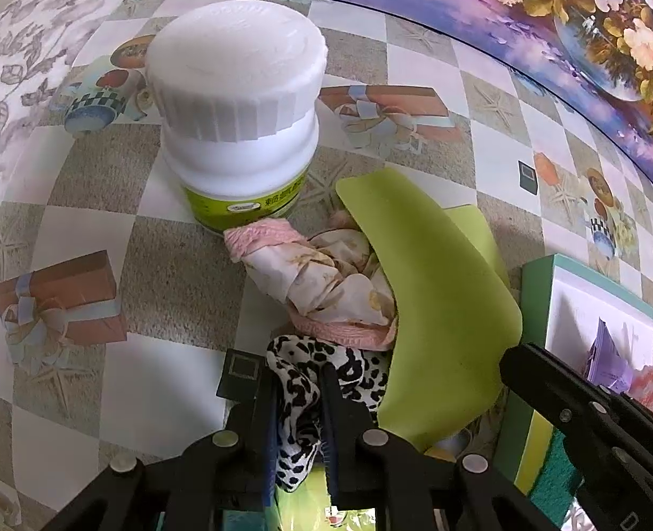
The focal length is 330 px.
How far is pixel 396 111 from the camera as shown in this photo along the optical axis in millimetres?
201

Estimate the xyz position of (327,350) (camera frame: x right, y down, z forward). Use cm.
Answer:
(0.1, 3.1, 11.6)

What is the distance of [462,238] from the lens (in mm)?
144

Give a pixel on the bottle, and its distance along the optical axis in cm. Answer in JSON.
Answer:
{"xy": [237, 102], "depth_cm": 6.7}

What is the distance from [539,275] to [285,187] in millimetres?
159

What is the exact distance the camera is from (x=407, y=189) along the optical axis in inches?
6.20

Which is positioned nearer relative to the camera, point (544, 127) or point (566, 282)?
point (566, 282)

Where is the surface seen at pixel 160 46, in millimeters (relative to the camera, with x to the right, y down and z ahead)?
(-42, -61, 66)

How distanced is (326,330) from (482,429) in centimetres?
13.0

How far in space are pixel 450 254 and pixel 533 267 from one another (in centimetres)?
8.5

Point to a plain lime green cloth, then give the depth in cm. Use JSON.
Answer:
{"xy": [435, 310], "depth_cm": 13.0}

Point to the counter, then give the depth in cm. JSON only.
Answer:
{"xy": [82, 203], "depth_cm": 14.7}

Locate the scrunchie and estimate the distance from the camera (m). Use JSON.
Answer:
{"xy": [296, 406], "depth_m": 0.098}

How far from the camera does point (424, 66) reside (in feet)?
0.722

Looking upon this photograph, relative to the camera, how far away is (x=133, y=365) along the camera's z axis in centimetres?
13.5

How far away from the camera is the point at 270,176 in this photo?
4.06 inches

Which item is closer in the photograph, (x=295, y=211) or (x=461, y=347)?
(x=461, y=347)

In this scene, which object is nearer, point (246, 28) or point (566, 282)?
point (246, 28)

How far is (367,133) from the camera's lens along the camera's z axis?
0.628 feet

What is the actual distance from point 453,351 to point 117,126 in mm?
224

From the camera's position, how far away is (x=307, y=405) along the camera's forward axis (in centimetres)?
9.9
